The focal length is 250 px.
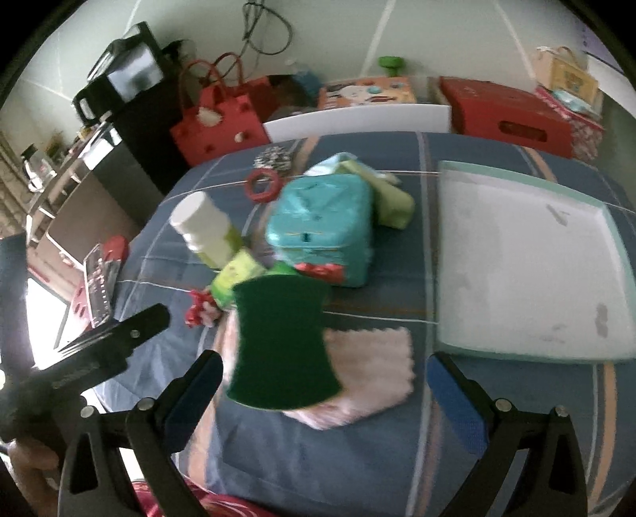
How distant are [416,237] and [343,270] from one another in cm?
10.0

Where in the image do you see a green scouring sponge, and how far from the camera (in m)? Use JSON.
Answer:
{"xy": [282, 341], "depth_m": 0.156}

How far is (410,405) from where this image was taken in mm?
167

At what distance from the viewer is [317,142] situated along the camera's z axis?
0.413 m

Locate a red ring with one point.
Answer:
[262, 184]

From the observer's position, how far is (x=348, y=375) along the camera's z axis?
173 millimetres

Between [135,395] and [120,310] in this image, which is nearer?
[135,395]

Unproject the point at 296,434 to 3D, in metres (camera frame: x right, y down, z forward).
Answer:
(-0.021, 0.130, 0.176)

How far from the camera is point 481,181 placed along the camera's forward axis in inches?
9.88

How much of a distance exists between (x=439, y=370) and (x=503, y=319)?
143 mm

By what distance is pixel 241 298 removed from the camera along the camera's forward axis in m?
0.171

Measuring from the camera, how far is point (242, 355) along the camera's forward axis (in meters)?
0.148

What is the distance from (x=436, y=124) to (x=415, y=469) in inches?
21.31

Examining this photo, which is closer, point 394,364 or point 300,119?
point 394,364

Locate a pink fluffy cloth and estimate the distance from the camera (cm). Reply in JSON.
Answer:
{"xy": [369, 370], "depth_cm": 17.6}

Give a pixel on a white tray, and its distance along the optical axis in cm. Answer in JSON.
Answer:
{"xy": [524, 259], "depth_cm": 19.4}

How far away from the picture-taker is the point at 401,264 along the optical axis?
0.235 m

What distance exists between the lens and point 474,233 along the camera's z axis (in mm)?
226

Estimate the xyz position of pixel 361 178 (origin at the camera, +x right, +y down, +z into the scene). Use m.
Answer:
(0.034, -0.087, 0.196)

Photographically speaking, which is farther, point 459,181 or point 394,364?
point 459,181

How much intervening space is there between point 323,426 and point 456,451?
0.110 meters
